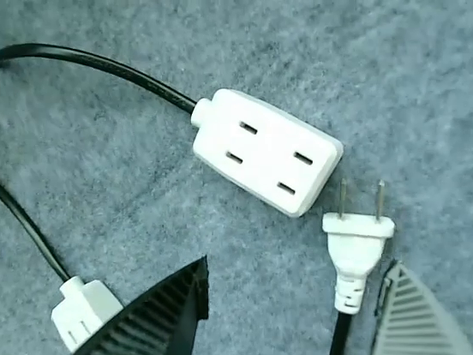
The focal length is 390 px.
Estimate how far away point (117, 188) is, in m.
0.191
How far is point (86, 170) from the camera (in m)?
0.196
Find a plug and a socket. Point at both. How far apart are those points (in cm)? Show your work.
Plug: pixel (357, 245), depth ~ 14.3 cm
Socket: pixel (270, 162), depth ~ 13.7 cm
Gap in the image plane ~ 4.4 cm
Depth gap = 14.3 - 13.7 = 0.6 cm
Distance = sqrt(gap in the image plane**2 + depth gap**2) = sqrt(4.4**2 + 0.6**2) = 4.4 cm
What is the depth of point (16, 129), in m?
0.206
